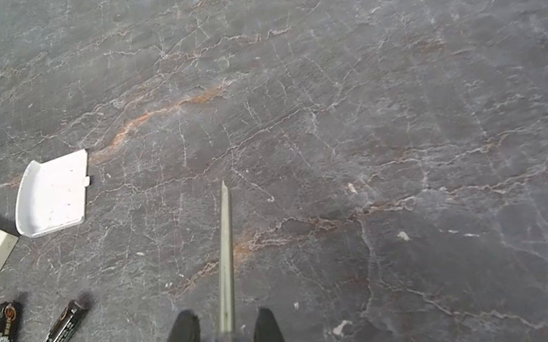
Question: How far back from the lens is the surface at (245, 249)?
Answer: Approx. 17.8 cm.

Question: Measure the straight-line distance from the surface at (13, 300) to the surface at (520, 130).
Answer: Approx. 28.0 cm.

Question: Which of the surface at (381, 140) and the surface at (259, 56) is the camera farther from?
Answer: The surface at (259, 56).

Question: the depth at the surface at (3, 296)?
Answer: Approx. 18.9 cm.

